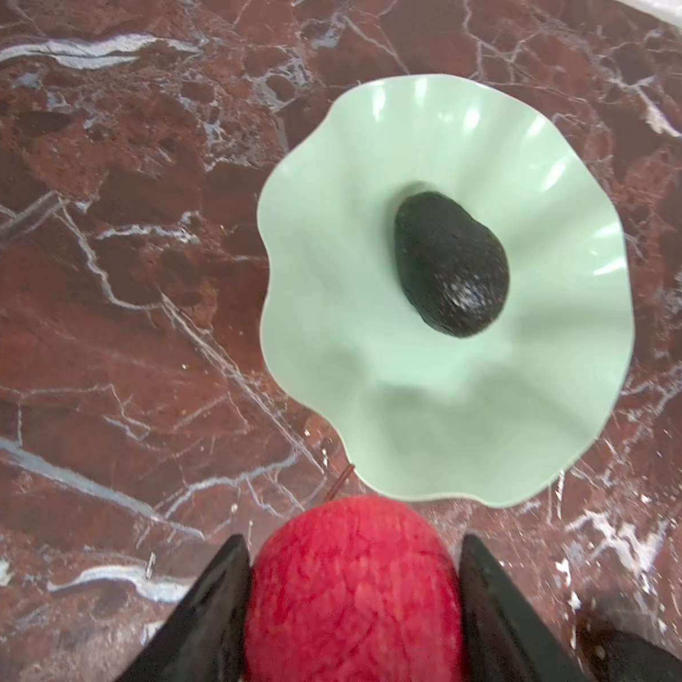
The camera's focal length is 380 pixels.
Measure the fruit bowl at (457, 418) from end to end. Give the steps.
Real size ≈ 22.0 cm
Edges: (440, 75), (451, 497)
Size in pixels = √((451 − 440)² + (497 − 75)²) = 422 px
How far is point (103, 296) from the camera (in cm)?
22.2
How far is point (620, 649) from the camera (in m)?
0.249
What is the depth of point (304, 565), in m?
0.082
